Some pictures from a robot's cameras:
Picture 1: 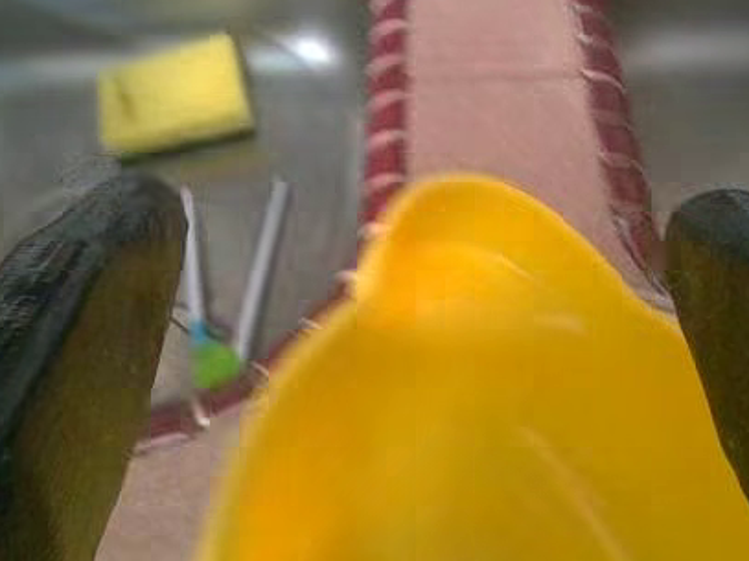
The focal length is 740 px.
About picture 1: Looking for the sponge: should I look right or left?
left
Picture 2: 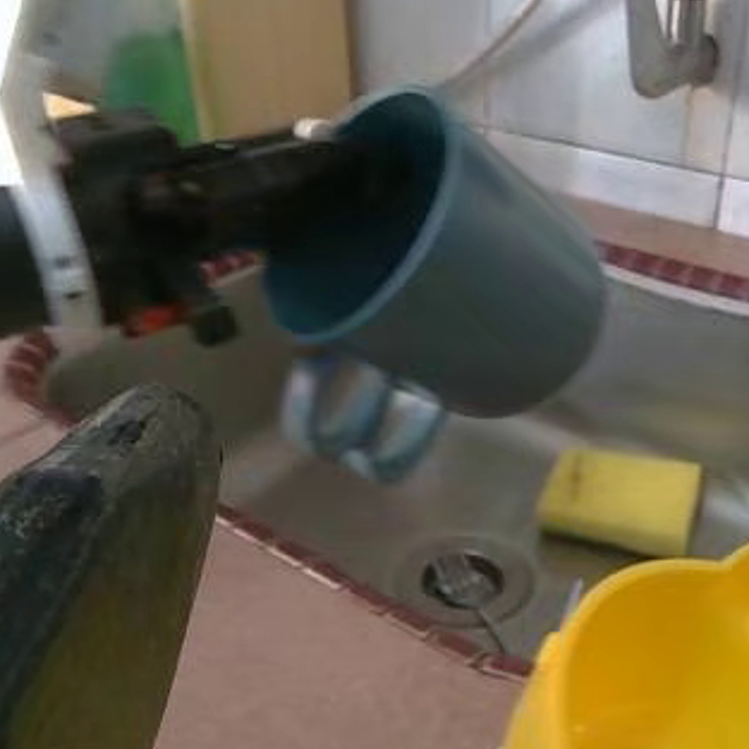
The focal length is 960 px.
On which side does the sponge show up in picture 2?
right
